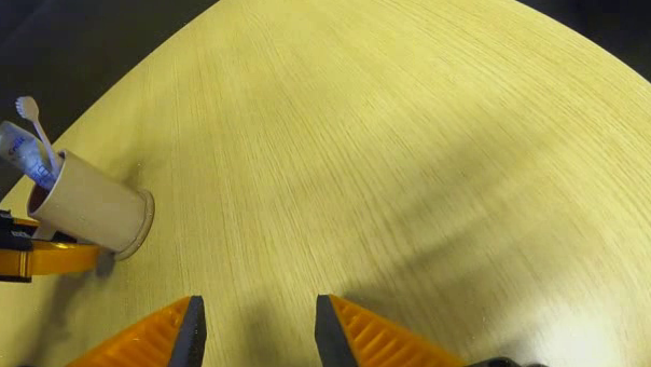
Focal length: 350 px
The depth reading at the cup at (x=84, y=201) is 255 millimeters.
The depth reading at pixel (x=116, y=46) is 519 millimeters.
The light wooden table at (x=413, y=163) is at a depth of 221 millimeters.
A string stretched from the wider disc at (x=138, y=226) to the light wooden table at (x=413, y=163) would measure 263 millimeters.
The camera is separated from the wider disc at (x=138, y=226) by 307 millimeters.
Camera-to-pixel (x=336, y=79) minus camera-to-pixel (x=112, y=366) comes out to 209 millimeters.
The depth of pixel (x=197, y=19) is 540 millimeters.
